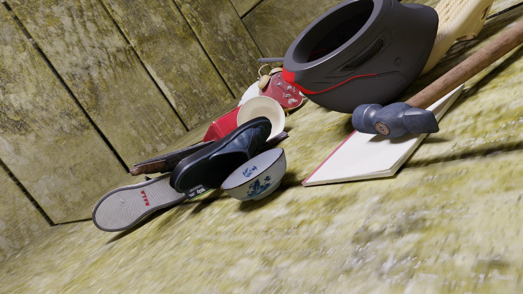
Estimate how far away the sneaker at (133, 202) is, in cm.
92.3
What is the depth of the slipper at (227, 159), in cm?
76.4
